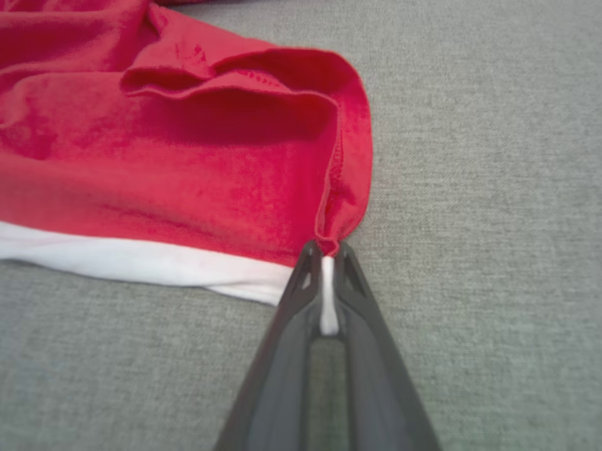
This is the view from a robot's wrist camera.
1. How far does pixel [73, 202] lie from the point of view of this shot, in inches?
Roughly 4.2in.
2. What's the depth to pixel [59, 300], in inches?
It's roughly 3.8in from the lens.
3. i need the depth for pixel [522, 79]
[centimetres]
About 12.9cm.
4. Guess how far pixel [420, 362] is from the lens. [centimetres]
Around 7.9cm.
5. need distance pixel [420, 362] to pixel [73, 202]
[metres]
About 0.119m, straight-line.
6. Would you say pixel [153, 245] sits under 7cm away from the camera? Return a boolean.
False
